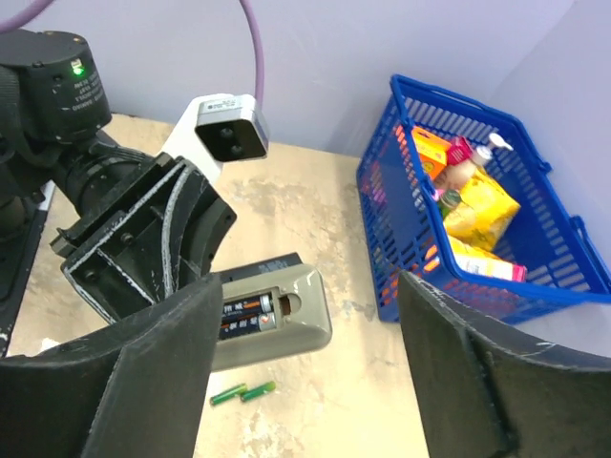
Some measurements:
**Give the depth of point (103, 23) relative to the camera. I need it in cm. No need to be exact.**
55 cm.

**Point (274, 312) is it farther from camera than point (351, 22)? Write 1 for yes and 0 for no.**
0

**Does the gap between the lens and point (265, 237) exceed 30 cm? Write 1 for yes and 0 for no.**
1

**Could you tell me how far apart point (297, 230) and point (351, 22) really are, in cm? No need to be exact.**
35 cm.

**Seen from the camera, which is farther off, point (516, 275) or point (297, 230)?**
Point (297, 230).

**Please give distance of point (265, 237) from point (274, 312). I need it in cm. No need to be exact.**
40 cm.

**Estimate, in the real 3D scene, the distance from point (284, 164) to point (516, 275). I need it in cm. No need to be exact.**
43 cm.

